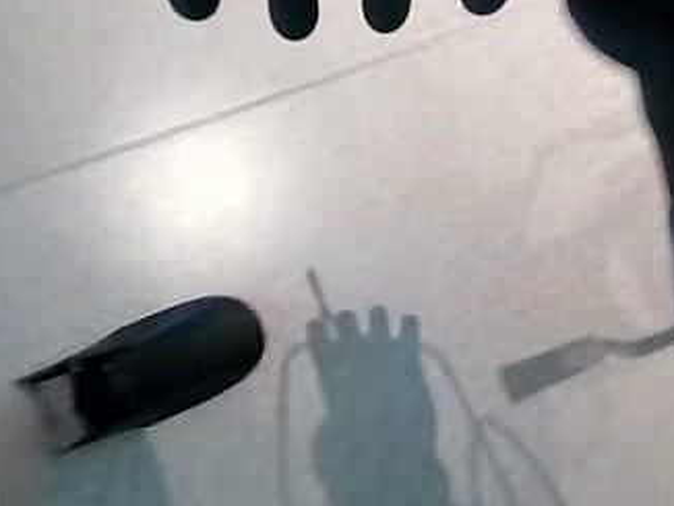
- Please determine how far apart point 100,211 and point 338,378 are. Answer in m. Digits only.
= 0.223
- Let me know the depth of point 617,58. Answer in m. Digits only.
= 0.072
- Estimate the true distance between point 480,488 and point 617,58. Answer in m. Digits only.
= 0.469
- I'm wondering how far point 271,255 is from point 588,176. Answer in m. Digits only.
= 0.280
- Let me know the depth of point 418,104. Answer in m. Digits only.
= 0.555
